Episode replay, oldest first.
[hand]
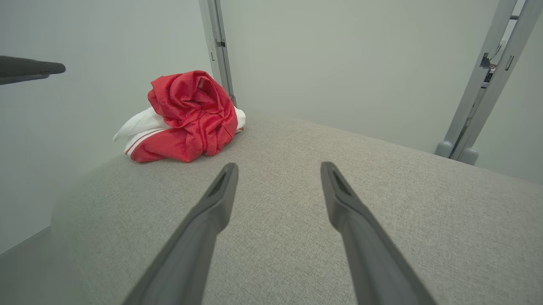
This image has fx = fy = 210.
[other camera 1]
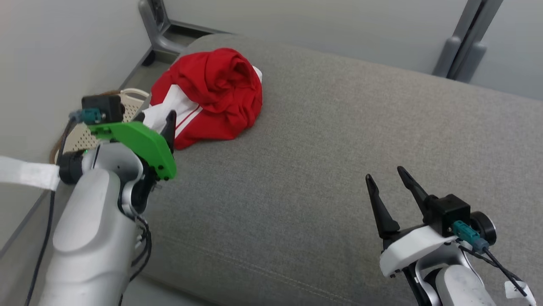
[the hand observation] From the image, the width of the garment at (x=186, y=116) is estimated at 8 in.
